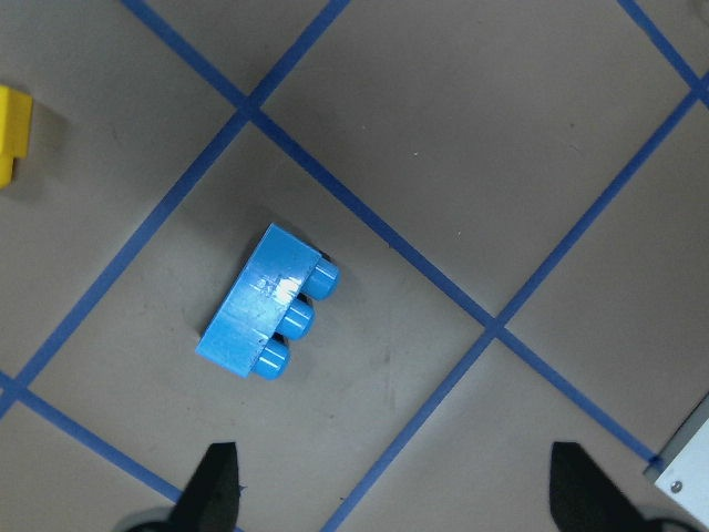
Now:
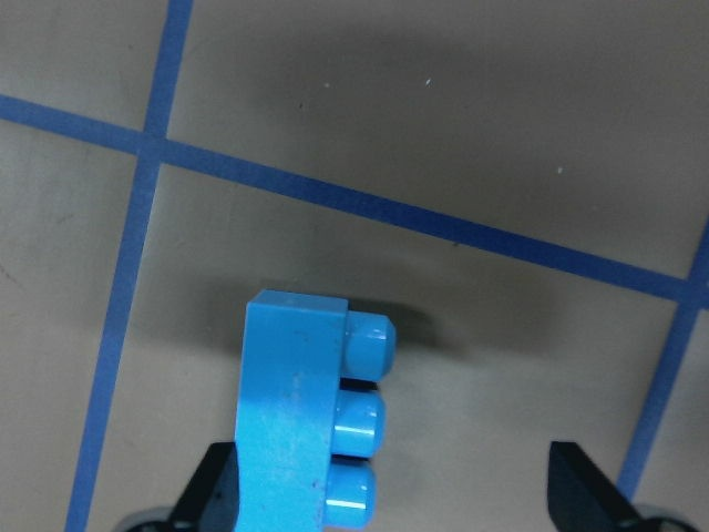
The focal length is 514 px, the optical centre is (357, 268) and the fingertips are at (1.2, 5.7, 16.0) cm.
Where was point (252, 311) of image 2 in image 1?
[272, 230]
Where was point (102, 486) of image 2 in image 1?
[110, 298]
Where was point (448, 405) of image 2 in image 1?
[347, 334]
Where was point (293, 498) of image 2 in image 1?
[244, 344]
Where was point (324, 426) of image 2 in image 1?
[280, 312]
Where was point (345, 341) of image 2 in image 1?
[313, 271]
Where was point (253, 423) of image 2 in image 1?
[243, 293]
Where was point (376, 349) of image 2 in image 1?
[326, 283]
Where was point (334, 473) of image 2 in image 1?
[270, 343]
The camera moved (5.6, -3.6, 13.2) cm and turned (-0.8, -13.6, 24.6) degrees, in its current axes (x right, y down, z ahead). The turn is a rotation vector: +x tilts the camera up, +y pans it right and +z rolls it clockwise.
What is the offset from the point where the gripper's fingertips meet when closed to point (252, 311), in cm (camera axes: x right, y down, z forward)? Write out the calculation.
Match in image 1: (272, 230)
Lens distortion: small
Corrected for the turn = (272, 230) rotated by (0.8, 13.6, -24.6) degrees = (382, 236)
Parallax in x = 382 - 252 = 130 px
Pixels from centre = 382 - 357 = 25 px
Depth = (focal length * move right - pixels from centre * move ahead) / parallax = (514 * 5.6 - 25 * 13.2) / 130 = (2878.4 - 330) / 130 = 2548.4 / 130 = 19.6 cm
Right of the camera = (x - centre x) * depth / focal length = (252 - 357) * 19.6 / 514 = -4.0 cm
Down from the camera = (y - centre y) * depth / focal length = (311 - 268) * 19.6 / 514 = 1.6 cm
From the fingertips = (right, down, depth) - fingertips = (-4.0, 1.6, 19.6) - (1.2, 5.7, 16.0) = (-5.2, -4.1, 3.6) cm
Between the fingers? no
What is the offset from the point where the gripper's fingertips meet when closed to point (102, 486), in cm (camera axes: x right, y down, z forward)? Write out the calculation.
Match in image 1: (110, 298)
Lens distortion: small
Corrected for the turn = (110, 298) rotated by (0.8, 13.6, -24.6) degrees = (274, 357)
Parallax in x = 274 - 102 = 172 px
Pixels from centre = 274 - 357 = -83 px
Depth = (focal length * move right - pixels from centre * move ahead) / parallax = (514 * 5.6 - (-83) * 13.2) / 172 = (2878.4 - (-1095.6)) / 172 = 3974 / 172 = 23.1 cm
Right of the camera = (x - centre x) * depth / focal length = (102 - 357) * 23.1 / 514 = -11.5 cm
Down from the camera = (y - centre y) * depth / focal length = (486 - 268) * 23.1 / 514 = 9.8 cm
From the fingertips = (right, down, depth) - fingertips = (-11.5, 9.8, 23.1) - (1.2, 5.7, 16.0) = (-12.7, 4.1, 7.1) cm
Between the fingers? no
